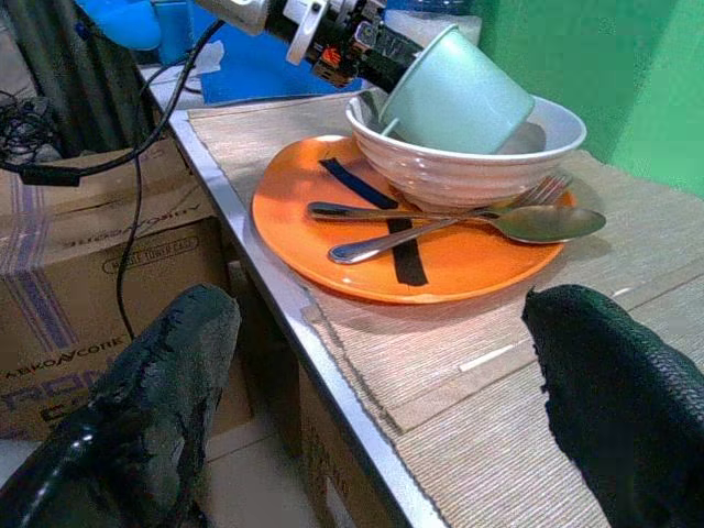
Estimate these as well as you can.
Query: Please tell me the depth of the point at [578, 344] as seen from the camera. Give it in m.
Result: 0.079
Query: what's the real distance the point at [595, 388] to the point at [662, 507]
Give it in m.
Result: 0.018
Query: What is the distance between the point at [606, 268] and the point at [341, 347], measured point to point? Give it in m.
Result: 0.181
Query: How far back from the lens is the point at [595, 388]? Give it in m.
Result: 0.074
Query: The point at [662, 507] vs the point at [537, 144]: is the first one nearer the camera?
Result: yes
Query: How far does the camera sit from the point at [606, 268]? Give it in m.
Result: 0.283
Query: Say the depth of the point at [341, 347]. Give it in m.
Result: 0.228
